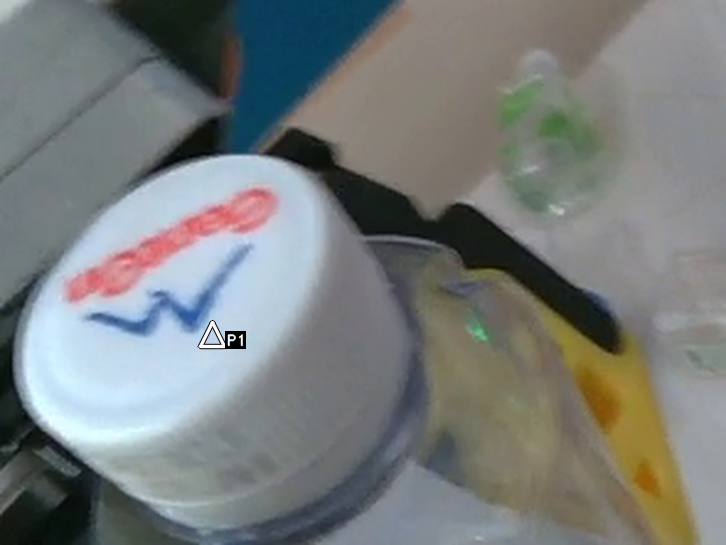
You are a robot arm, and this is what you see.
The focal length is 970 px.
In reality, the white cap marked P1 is 3.6 cm wide.
